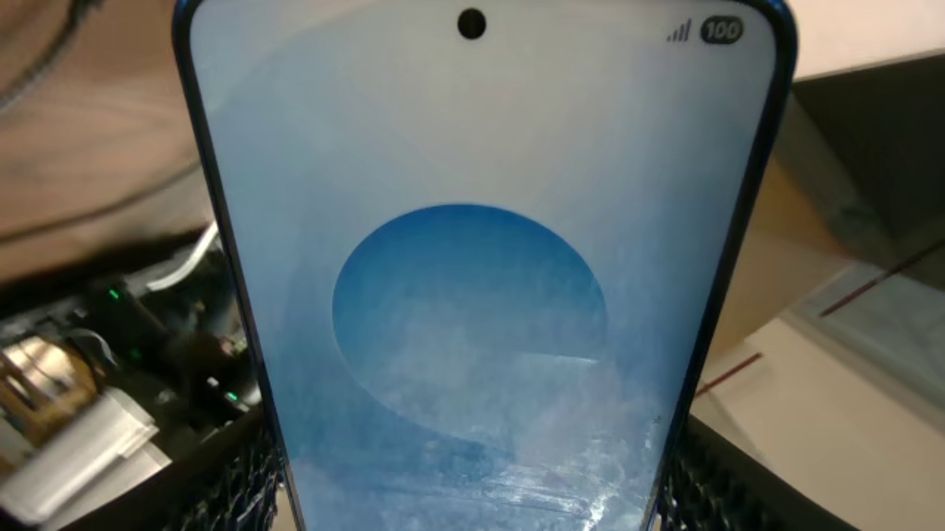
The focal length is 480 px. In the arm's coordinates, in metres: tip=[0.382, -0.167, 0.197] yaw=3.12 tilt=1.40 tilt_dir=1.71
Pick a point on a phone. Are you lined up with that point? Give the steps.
Phone: pixel (483, 157)
Spot straight below the gripper: (471, 435)
Offset right in the image ≈ 0.038 m
Offset up in the image ≈ 0.019 m
Image right, in the arm's axes = (cos(yaw), sin(yaw)) = (cos(3.12), sin(3.12)) = (-1.000, 0.022)
Image up, in the arm's axes = (-sin(yaw), cos(yaw)) = (-0.022, -1.000)
Move = offset right · image right + offset up · image up = 0.038 · (-1.000, 0.022) + 0.019 · (-0.022, -1.000) = (-0.038, -0.018) m
Goal = tip + move = (0.382, -0.167) + (-0.038, -0.018) = (0.344, -0.185) m
Distance to move = √((-0.038)² + (-0.018)²) = 0.042 m
Lined up (within 0.02 m)? 0.042 ≥ 0.02, so no
